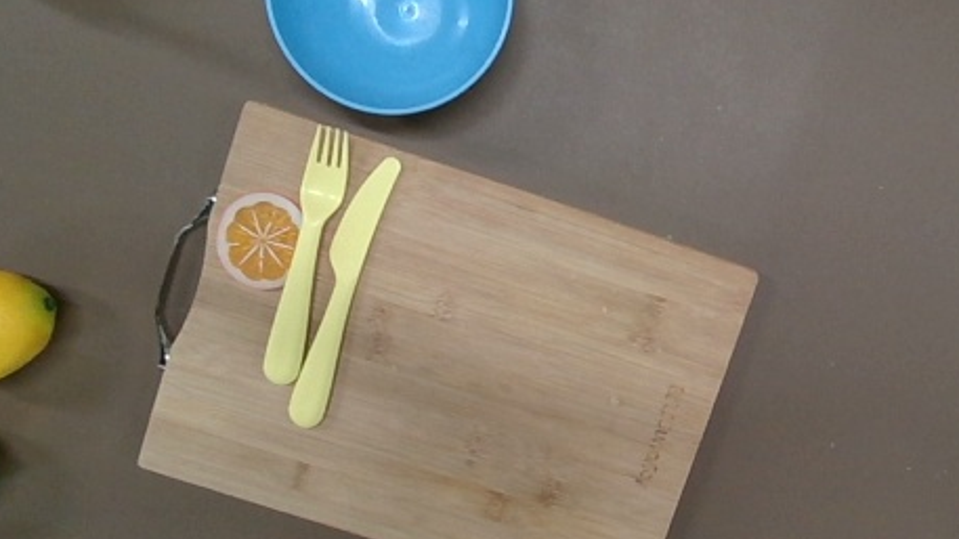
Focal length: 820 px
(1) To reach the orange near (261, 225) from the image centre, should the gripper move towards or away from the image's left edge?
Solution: Towards.
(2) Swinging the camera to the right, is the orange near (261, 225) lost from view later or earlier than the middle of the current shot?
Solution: Earlier.
